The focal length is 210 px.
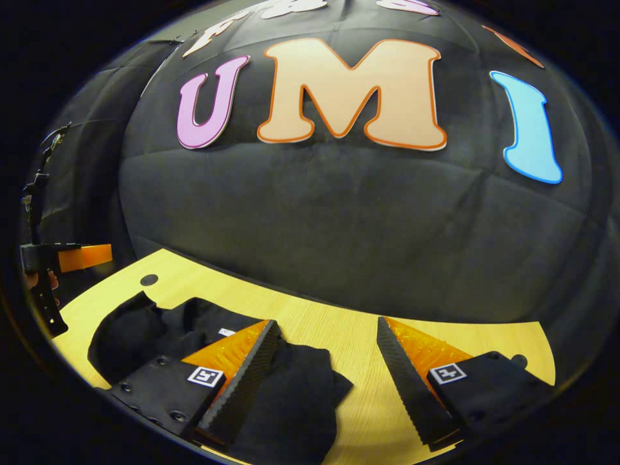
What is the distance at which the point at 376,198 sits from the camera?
0.34 metres

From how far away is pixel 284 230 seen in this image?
412mm

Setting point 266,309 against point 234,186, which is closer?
point 266,309

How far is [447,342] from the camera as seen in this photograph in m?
0.25

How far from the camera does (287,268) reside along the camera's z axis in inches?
17.14

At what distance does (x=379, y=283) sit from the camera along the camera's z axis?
375 millimetres

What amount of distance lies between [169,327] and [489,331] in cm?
57.8

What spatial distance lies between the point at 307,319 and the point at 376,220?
224 millimetres

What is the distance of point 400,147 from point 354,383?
0.40 meters

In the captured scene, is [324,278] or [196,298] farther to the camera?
[324,278]

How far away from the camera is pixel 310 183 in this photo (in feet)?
1.21

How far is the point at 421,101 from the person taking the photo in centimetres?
25.9

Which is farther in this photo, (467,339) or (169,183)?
(169,183)

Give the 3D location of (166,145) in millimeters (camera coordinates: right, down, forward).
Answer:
(-419, -300, 467)

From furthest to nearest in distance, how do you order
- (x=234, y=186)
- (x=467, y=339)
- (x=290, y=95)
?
1. (x=234, y=186)
2. (x=290, y=95)
3. (x=467, y=339)

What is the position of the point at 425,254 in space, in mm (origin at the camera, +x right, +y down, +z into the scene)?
(202, 38, 330)

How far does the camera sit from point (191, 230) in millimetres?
511

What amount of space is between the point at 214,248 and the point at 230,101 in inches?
16.04

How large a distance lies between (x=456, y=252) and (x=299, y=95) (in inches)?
17.05

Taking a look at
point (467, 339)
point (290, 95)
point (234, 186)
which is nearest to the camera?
point (467, 339)

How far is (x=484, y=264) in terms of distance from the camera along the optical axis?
29.1cm

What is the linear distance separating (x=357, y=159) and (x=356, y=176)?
33mm

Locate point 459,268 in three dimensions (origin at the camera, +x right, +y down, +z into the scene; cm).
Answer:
(27.0, 6.7, 31.2)
